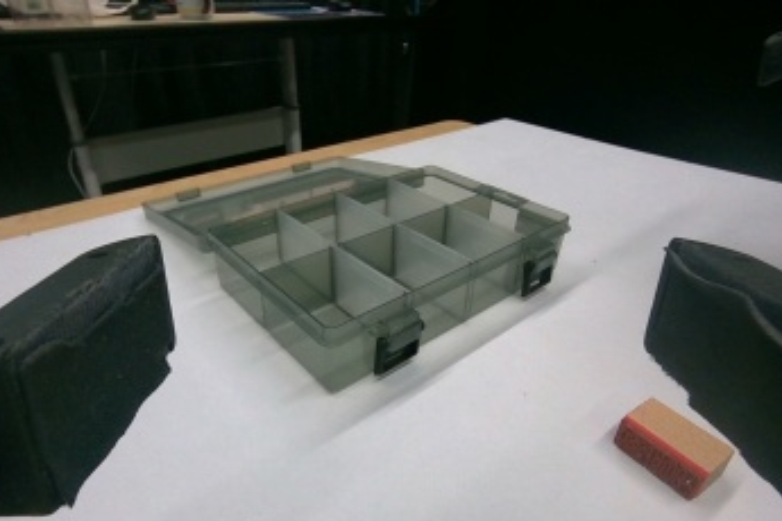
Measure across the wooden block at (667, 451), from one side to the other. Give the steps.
Actual span ≈ 2.7 cm
Edges: (653, 473), (688, 421)
Span in pixels = √((688 - 653)² + (473 - 421)²) = 63 px
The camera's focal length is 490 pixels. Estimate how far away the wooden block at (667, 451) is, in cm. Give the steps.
Depth = focal length · actual span / span in pixels = 490 · 2.7 / 63 = 21.0 cm
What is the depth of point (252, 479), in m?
0.197
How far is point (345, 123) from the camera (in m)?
2.166
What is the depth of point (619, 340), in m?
0.277
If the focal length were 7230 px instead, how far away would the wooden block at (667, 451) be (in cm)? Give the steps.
Depth = focal length · actual span / span in pixels = 7230 · 2.7 / 63 = 309.9 cm
